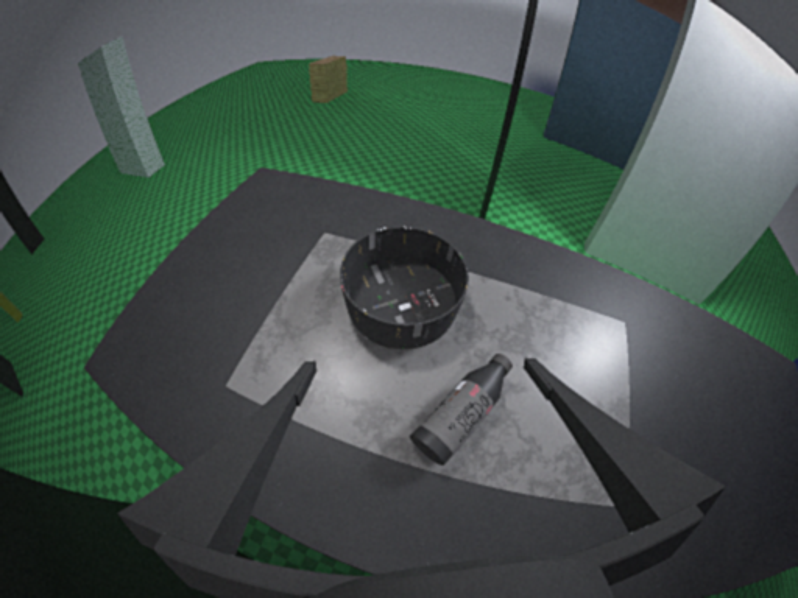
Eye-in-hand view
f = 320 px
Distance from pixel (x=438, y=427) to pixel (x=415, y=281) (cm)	24.6
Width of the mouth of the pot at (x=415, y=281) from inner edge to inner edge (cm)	17.0
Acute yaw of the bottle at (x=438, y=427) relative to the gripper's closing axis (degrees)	46
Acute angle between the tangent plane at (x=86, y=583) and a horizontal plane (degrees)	90
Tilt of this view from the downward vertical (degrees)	36
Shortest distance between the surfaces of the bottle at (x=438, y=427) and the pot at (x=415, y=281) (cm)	6.7
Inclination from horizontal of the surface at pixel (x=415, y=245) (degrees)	88
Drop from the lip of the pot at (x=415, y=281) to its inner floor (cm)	6.7
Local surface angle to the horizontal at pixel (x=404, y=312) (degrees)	0
